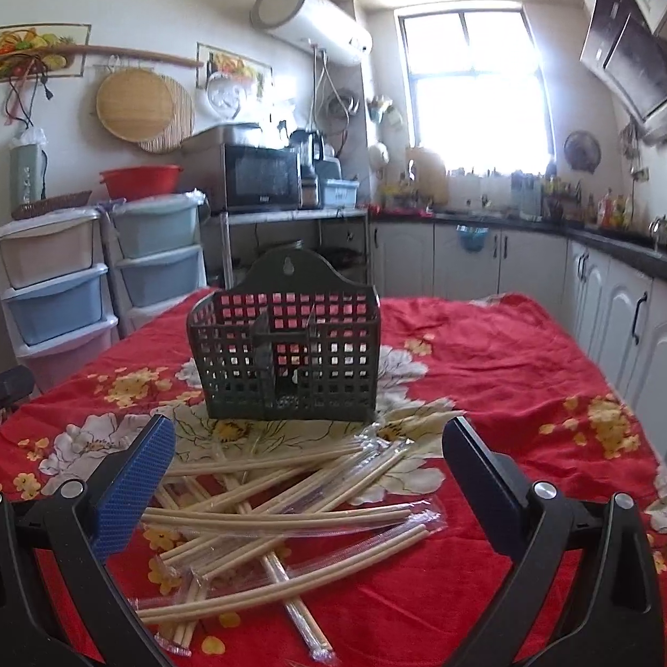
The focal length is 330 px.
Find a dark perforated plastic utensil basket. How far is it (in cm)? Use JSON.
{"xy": [290, 342], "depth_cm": 28.1}
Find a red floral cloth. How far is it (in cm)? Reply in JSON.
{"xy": [534, 398], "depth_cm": 28.7}
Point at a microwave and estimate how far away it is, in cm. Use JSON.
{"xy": [239, 177], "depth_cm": 109.8}
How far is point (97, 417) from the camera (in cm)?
30.1
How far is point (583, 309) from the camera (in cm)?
100.6
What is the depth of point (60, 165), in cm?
80.9
